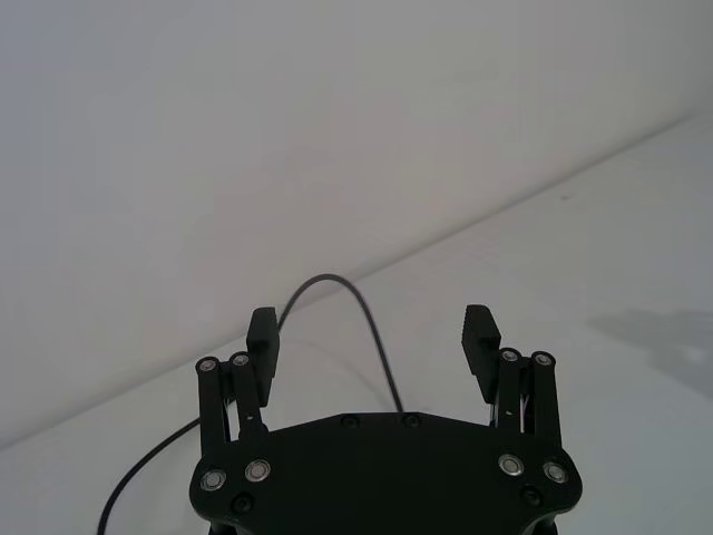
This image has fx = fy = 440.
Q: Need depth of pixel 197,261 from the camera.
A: Close to 41.0 centimeters.
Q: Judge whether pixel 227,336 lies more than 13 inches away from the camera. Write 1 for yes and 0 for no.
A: 1
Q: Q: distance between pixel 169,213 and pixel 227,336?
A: I get 15.4 centimeters.
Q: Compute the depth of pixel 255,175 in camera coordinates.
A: 38.7 centimeters, roughly.
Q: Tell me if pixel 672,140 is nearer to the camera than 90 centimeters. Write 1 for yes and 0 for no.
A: 1
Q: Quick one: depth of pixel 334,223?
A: The depth is 45.0 centimeters.
